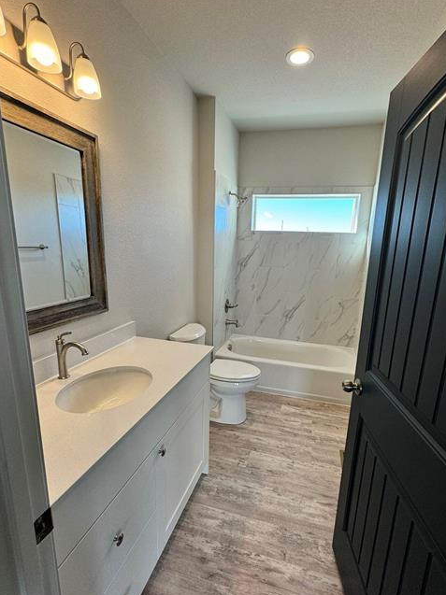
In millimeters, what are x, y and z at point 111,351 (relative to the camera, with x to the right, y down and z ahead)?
(-598, 299, 1614)

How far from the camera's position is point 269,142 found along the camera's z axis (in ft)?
10.4

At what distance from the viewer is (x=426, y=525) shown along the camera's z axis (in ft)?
2.17

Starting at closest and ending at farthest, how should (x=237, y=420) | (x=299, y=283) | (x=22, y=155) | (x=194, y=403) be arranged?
(x=22, y=155) → (x=194, y=403) → (x=237, y=420) → (x=299, y=283)

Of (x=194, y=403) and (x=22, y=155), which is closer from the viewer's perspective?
(x=22, y=155)

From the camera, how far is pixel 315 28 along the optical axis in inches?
63.6

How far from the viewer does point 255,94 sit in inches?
93.1

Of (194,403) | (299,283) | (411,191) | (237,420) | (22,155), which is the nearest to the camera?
(411,191)

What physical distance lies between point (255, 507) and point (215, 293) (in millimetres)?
1742

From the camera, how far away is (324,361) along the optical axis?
322 centimetres

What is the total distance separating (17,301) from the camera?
451 mm

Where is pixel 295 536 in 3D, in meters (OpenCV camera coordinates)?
(0.38, 1.24, 1.45)

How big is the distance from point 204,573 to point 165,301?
1.55 meters

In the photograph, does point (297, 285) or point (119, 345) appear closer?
point (119, 345)

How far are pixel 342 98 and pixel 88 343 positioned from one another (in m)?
2.57

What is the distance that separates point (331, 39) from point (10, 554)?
2430mm

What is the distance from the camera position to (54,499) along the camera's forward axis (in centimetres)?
69

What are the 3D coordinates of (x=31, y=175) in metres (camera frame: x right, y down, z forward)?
(-0.74, -0.47, 1.20)

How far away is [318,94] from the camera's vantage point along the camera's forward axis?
230cm

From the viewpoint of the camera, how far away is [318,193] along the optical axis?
311cm

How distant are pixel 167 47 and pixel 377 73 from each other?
54.4 inches

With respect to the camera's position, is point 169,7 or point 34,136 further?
point 169,7

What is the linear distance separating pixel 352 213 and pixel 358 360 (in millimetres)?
2336
